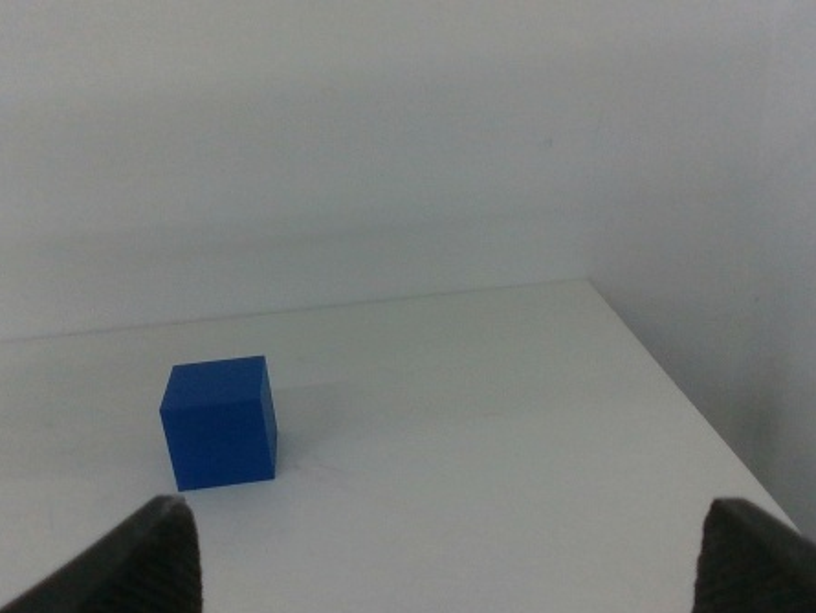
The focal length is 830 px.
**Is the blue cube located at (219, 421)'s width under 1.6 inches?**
No.

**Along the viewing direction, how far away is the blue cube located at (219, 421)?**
That's 433 millimeters.

